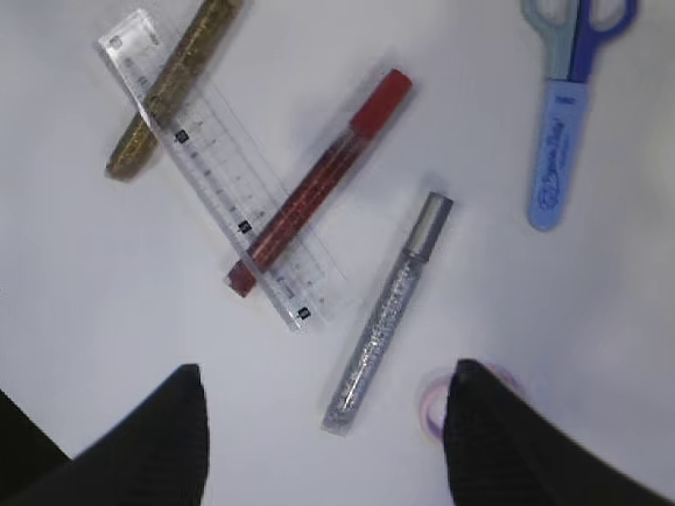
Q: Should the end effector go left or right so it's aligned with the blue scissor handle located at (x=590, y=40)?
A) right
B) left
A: A)
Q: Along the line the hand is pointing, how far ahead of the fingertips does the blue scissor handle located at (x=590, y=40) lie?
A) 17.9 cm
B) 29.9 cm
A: A)
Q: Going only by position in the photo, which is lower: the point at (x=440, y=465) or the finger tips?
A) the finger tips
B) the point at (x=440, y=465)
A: B)
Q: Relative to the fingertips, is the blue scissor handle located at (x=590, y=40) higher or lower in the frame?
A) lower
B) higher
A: B)
